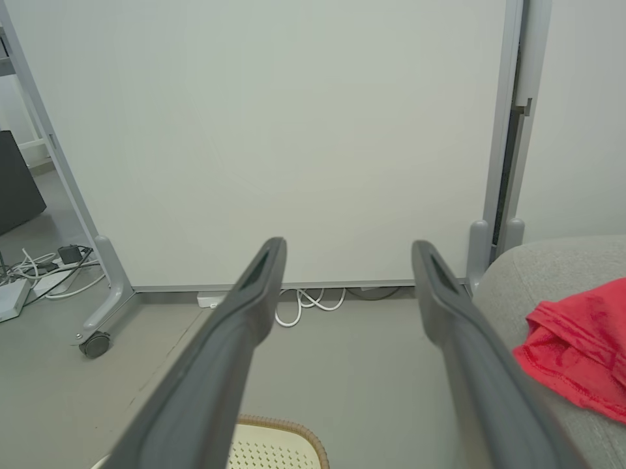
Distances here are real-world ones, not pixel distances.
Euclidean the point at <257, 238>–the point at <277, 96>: 33.7 cm
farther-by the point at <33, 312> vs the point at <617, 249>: 72.3 cm
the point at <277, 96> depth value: 64.3 cm
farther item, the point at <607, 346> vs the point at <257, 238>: the point at <257, 238>
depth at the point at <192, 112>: 68.8 cm
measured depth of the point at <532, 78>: 54.1 cm
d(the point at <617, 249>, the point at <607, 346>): 19.3 cm
